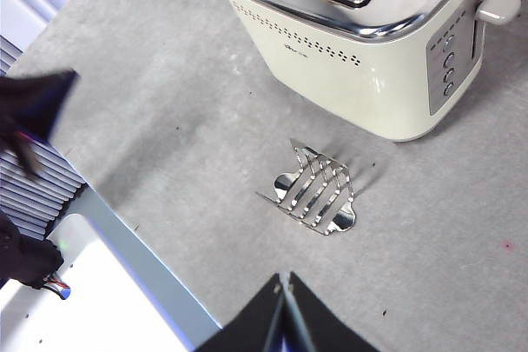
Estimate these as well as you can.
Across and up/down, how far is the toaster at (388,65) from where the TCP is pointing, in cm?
8.3 right and 6.4 up
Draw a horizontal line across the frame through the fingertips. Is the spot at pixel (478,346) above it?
no
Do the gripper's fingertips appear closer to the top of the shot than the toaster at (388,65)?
no
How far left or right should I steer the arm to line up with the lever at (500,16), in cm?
16.8 right
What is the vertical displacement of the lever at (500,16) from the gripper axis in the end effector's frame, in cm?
10.0 up
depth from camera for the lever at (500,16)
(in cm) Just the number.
30.7
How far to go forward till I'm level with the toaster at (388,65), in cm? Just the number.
23.0
